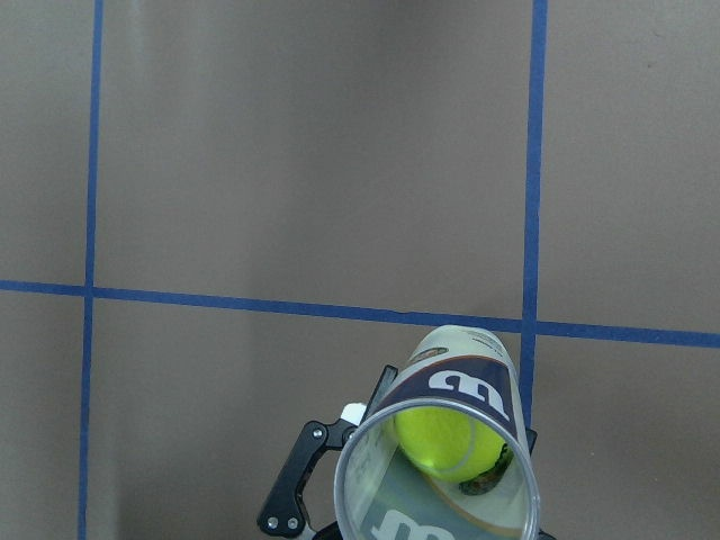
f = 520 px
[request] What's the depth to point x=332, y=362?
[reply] 42.5 centimetres from the camera.
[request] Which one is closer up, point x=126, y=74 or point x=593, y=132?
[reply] Closer: point x=593, y=132
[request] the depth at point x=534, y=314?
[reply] Roughly 38.1 centimetres.
